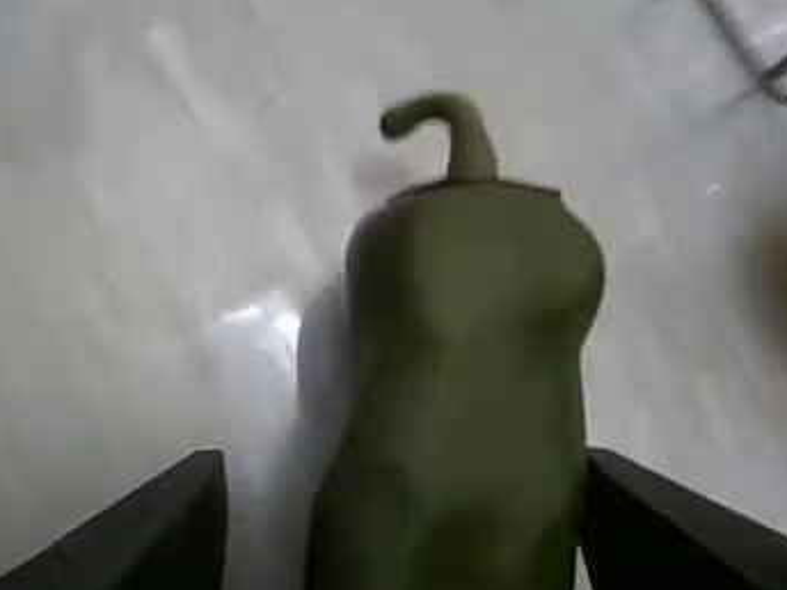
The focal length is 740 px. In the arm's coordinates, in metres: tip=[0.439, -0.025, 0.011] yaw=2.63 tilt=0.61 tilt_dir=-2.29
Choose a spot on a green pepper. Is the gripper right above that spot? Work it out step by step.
Green pepper: pixel (456, 424)
Spot straight below the gripper: (398, 483)
Gap right in the image ≈ 0.002 m
Gap up in the image ≈ 0.006 m
Image right, in the arm's axes = (cos(yaw), sin(yaw)) = (cos(2.63), sin(2.63)) = (-0.872, 0.490)
Image up, in the arm's axes = (-sin(yaw), cos(yaw)) = (-0.490, -0.872)
Move = gap right · image right + gap up · image up = 0.002 · (-0.872, 0.490) + 0.006 · (-0.490, -0.872) = (-0.005, -0.004) m
New position = tip + move = (0.439, -0.025) + (-0.005, -0.004) = (0.434, -0.029) m
Distance to move = √((-0.005)² + (-0.004)²) = 0.006 m
Lined up (within 0.02 m)? 0.006 < 0.02, so yes
